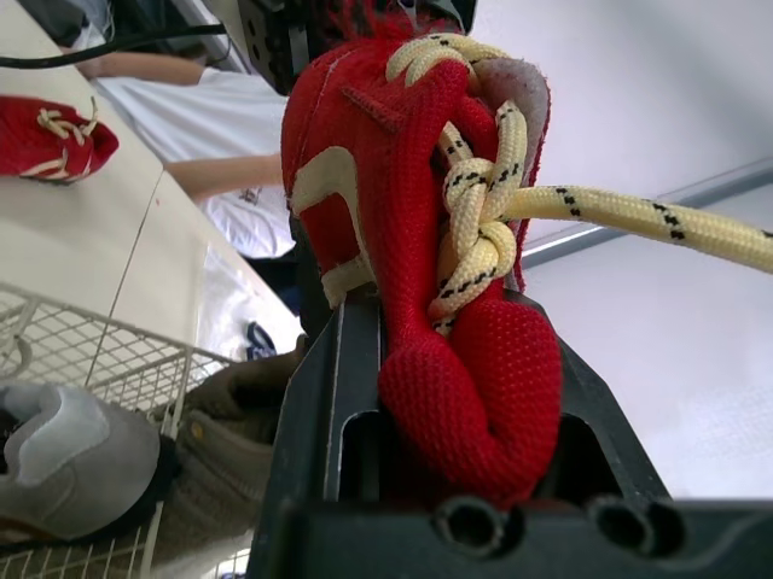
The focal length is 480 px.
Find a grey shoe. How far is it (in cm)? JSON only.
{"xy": [87, 469], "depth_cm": 19.4}
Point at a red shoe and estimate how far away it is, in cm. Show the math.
Location: (50, 144)
Edge pixels: (51, 181), (61, 104)
Size in pixels = sqrt((61 - 51)^2 + (181 - 104)^2) = 78 px
Physical size: about 7.0 cm
Depth = focal length * physical size / size in pixels = 480 * 7.0 / 78 = 43.1 cm
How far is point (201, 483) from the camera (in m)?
0.224
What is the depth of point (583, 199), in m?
0.070
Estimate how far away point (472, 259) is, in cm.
6.5
